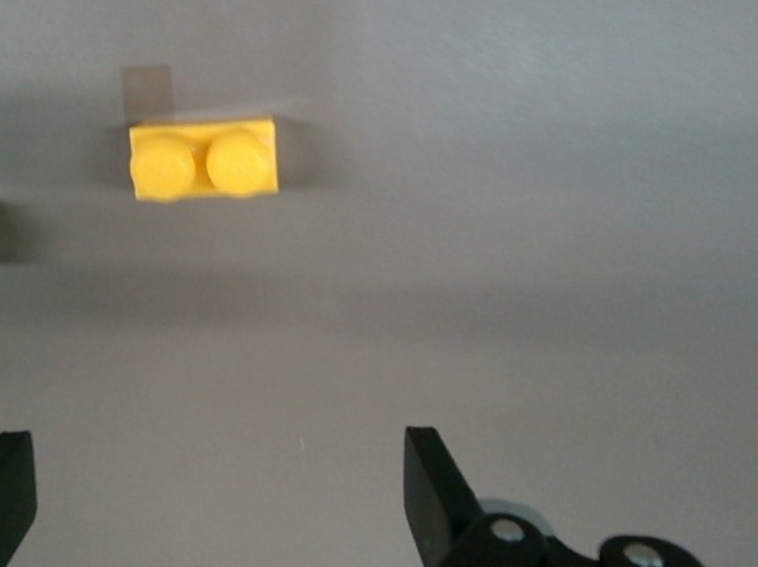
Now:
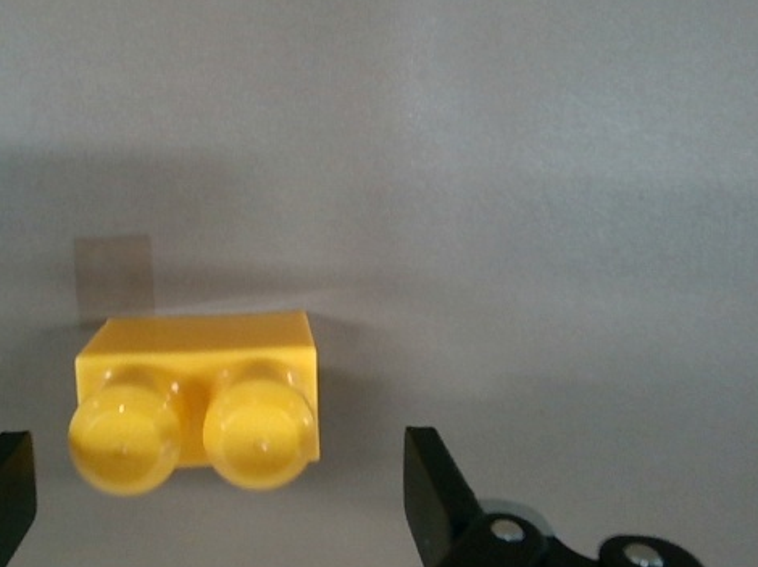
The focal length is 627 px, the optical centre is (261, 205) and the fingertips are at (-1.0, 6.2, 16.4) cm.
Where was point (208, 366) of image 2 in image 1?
[208, 133]
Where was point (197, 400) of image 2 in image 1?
[203, 153]
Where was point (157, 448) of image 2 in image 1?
[181, 167]
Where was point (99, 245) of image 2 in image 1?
[136, 72]
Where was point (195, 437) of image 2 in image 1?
[203, 171]
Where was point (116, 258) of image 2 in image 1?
[148, 81]
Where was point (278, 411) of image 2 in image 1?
[251, 150]
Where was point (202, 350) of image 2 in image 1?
[205, 126]
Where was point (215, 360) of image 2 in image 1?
[213, 130]
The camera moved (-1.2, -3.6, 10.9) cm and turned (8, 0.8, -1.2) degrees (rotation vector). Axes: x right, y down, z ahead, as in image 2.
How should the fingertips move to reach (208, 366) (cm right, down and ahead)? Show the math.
Same point in image 1: (208, 133)
Lens distortion: small
Without the rotation = (208, 133) rotated by (-8, -0.8, 1.2) degrees = (200, 220)
Disparity in y = 220 - 366 = -146 px
Pixels from centre = 220 - 205 = 15 px
Depth = (focal length * move down - pixels from centre * move ahead) / disparity = (627 * (-3.6) - 15 * 10.9) / (-146) = (-2257.2 - 163.5) / (-146) = -2420.7 / (-146) = 16.6 cm
Right of the camera = (x - centre x) * depth / focal length = (208 - 261) * 16.6 / 627 = -1.4 cm
Down from the camera = (y - centre y) * depth / focal length = (366 - 205) * 16.6 / 627 = 4.3 cm
Offset = (right, down, depth) - fingertips = (-1.4, 4.3, 16.6) - (-1.0, 6.2, 16.4) = (-0.4, -1.9, 0.2) cm
Between the fingers? no
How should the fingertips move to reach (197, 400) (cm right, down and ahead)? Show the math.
Same point in image 1: (203, 153)
Lens distortion: small
Without the rotation = (203, 153) rotated by (-8, -0.8, 1.2) degrees = (194, 239)
Disparity in y = 239 - 400 = -161 px
Pixels from centre = 239 - 205 = 34 px
Depth = (focal length * move down - pixels from centre * move ahead) / disparity = (627 * (-3.6) - 34 * 10.9) / (-161) = (-2257.2 - 370.6) / (-161) = -2627.8 / (-161) = 16.3 cm
Right of the camera = (x - centre x) * depth / focal length = (197 - 261) * 16.3 / 627 = -1.7 cm
Down from the camera = (y - centre y) * depth / focal length = (400 - 205) * 16.3 / 627 = 5.1 cm
Offset = (right, down, depth) - fingertips = (-1.7, 5.1, 16.3) - (-1.0, 6.2, 16.4) = (-0.7, -1.1, -0.1) cm
Between the fingers? maybe
